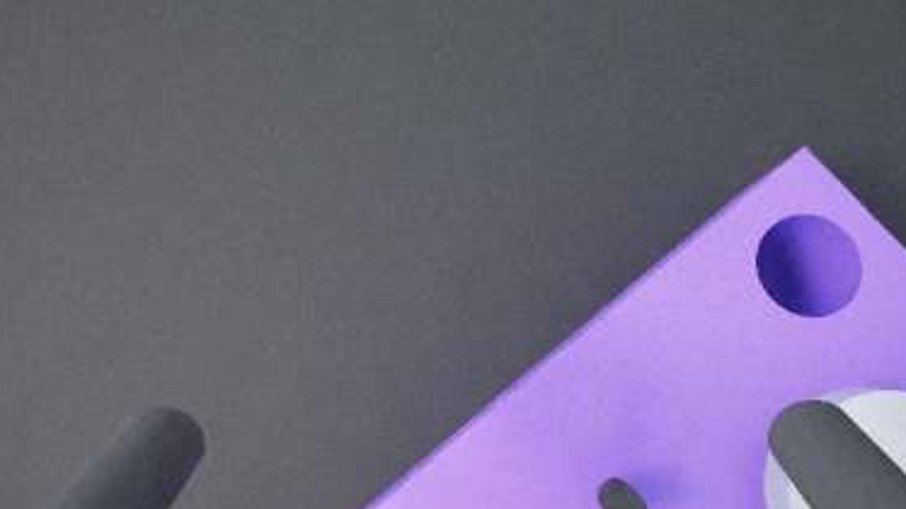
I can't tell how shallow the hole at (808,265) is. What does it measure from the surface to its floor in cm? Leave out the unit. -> 4.7
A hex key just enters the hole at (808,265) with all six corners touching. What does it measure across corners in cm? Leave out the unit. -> 2.5
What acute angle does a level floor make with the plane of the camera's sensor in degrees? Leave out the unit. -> 9
